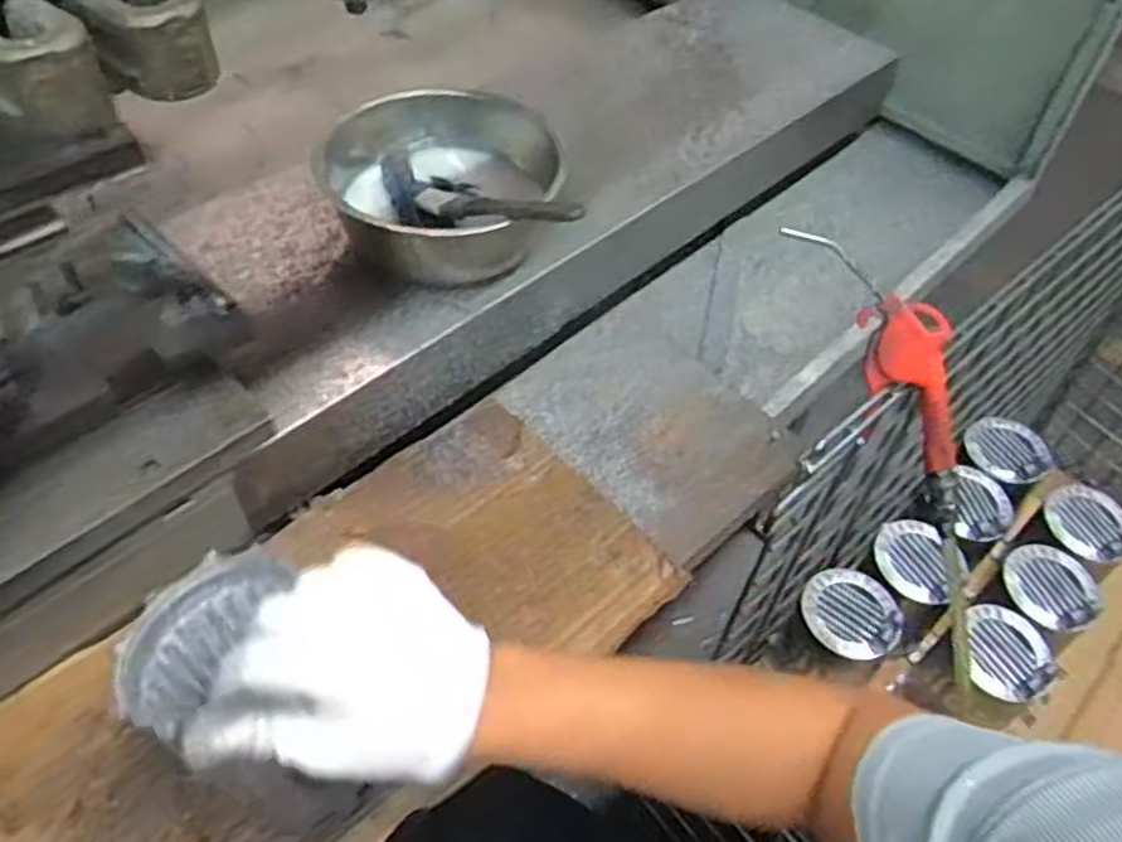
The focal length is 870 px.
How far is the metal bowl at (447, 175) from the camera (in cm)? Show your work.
Opposite edges: (312, 166), (564, 166)
True size ≈ 20.5 cm
Size in pixels = 564 − 312 = 252 px
Distance from the camera = focal length × true size / size in pixels = 870 × 20.5 / 252 = 70.8 cm
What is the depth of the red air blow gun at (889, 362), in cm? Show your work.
Opposite edges: (798, 230), (955, 523)
True size ≈ 24.5 cm
Size in pixels = √((955 − 798)² + (523 − 230)²) = 332 px
Distance from the camera = focal length × true size / size in pixels = 870 × 24.5 / 332 = 64.2 cm
